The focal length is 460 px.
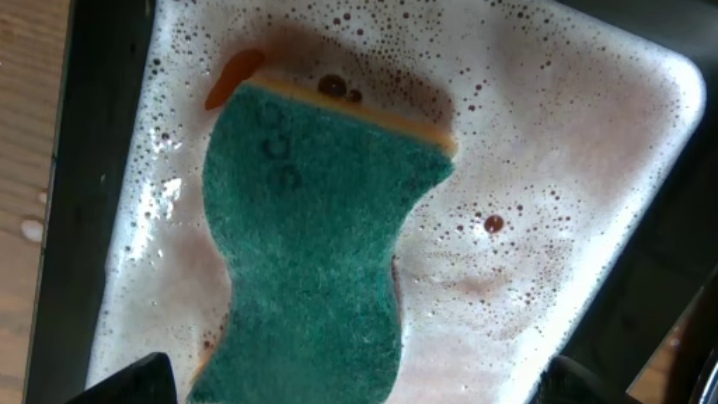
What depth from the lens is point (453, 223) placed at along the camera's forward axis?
169mm

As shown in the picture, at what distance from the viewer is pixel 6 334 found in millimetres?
185

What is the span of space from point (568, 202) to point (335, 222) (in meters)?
0.089

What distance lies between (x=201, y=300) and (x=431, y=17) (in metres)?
0.134

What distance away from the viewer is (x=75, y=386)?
0.192m

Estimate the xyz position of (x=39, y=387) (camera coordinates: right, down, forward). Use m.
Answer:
(-0.138, 0.080, 0.191)

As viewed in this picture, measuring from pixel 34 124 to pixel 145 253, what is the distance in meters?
0.058

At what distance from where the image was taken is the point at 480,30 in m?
0.148

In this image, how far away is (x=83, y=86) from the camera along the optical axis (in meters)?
0.152

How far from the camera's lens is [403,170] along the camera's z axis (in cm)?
13.8

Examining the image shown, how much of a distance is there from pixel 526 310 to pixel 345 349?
0.077 m

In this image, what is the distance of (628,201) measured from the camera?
167mm

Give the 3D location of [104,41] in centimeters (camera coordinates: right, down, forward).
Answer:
(-8.2, -5.2, 14.7)

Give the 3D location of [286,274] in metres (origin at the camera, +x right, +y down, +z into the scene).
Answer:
(-0.023, 0.023, 0.146)

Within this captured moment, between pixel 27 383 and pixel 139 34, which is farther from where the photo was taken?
pixel 27 383

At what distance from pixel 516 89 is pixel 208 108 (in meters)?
0.104

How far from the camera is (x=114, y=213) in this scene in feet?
0.548

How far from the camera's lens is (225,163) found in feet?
0.450

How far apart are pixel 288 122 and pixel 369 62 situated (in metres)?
0.038

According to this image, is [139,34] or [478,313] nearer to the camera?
[139,34]

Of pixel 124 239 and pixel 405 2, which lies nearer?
pixel 405 2
